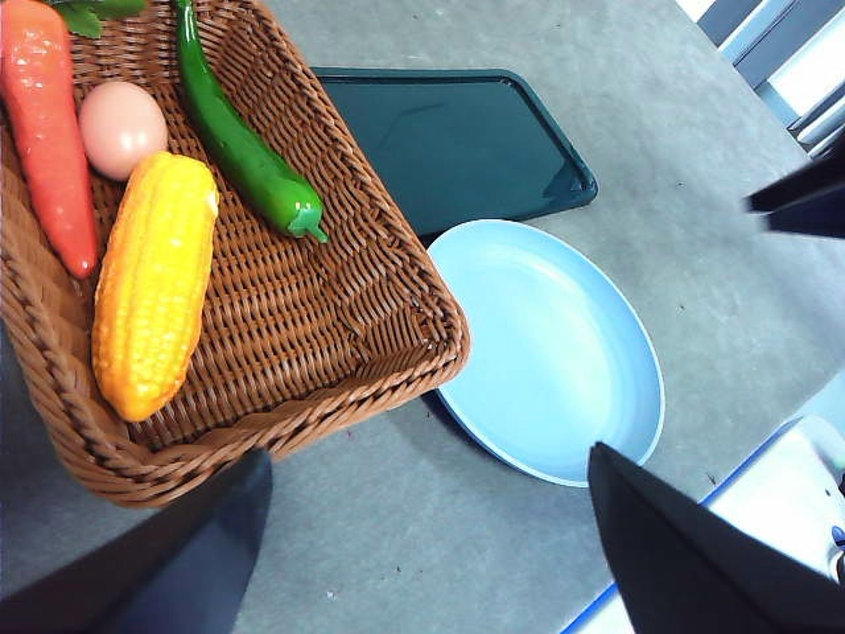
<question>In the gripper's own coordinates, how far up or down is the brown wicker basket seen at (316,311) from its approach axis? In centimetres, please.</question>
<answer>4.8 cm down</answer>
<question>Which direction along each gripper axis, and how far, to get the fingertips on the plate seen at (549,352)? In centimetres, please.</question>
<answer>8.3 cm to the right, 10.3 cm down, 29.0 cm forward</answer>
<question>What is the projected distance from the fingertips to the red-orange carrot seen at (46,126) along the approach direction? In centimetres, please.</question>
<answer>19.6 cm</answer>
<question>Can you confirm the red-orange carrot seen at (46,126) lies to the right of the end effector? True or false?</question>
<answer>false</answer>
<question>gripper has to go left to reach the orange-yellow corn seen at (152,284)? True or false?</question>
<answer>true</answer>
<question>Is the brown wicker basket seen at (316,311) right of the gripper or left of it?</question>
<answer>left</answer>
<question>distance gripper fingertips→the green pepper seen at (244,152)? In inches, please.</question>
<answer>11.1 in</answer>
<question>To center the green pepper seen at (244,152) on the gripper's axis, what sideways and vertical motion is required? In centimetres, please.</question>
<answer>11.0 cm to the left, 3.8 cm up</answer>
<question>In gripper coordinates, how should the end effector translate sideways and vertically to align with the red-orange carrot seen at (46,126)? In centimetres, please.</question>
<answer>18.5 cm to the left, 5.6 cm up</answer>
